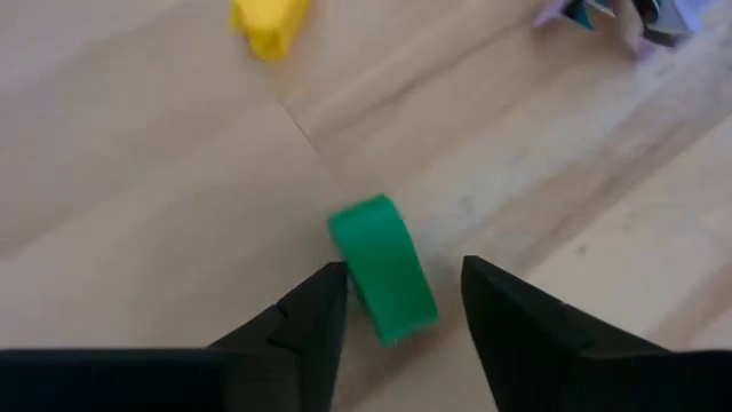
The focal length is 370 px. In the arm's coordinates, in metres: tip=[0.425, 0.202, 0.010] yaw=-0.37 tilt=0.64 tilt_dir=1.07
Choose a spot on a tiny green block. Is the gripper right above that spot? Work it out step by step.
Tiny green block: pixel (383, 269)
Spot straight below the gripper: (403, 271)
Gap right in the image ~ -0.008 m
Gap up in the image ~ -0.001 m
Image right, in the arm's axes = (cos(yaw), sin(yaw)) = (cos(-0.37), sin(-0.37)) = (0.932, -0.362)
Image up, in the arm's axes = (-sin(yaw), cos(yaw)) = (0.362, 0.932)
Move = gap right * image right + gap up * image up = -0.008 * (0.932, -0.362) + (-0.001) * (0.362, 0.932) = (-0.008, 0.002) m
Goal = tip + move = (0.425, 0.202) + (-0.008, 0.002) = (0.417, 0.204) m
Length of the move = sqrt((-0.008)**2 + 0.002**2) = 0.008 m
Lined up (within 0.02 m)? 0.008 < 0.02, so yes
